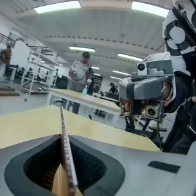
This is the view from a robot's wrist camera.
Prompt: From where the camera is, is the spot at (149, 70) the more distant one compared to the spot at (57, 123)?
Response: No.

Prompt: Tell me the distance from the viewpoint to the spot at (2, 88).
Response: 2.02 m.

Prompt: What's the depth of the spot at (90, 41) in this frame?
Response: 3.62 m.

